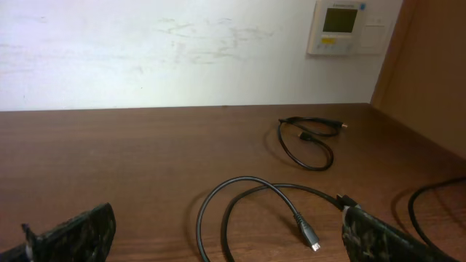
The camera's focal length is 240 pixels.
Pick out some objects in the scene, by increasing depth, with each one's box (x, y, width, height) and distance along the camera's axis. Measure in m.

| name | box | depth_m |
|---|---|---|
| black cable | [196, 176, 104, 86] | 0.267 |
| black cable | [221, 183, 122, 79] | 0.279 |
| black cable | [408, 177, 58, 77] | 0.298 |
| white wall thermostat | [307, 0, 59, 55] | 0.577 |

